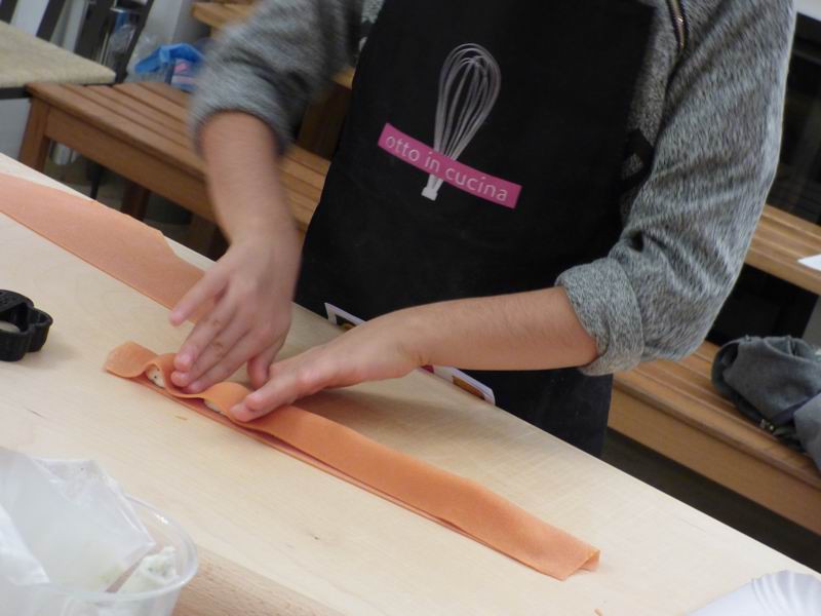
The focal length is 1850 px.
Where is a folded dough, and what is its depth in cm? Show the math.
Pixel: (377, 469)
Endpoints: (110, 354), (594, 568)
Apparent size = √((594 − 110)² + (568 − 354)²) = 529 px
Physical size ≈ 42.0 cm
Depth = focal length × physical size ÷ apparent size = 1850 × 42.0 ÷ 529 = 146.9 cm
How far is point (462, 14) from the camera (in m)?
1.727
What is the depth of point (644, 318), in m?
1.588
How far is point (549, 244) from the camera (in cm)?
175.2
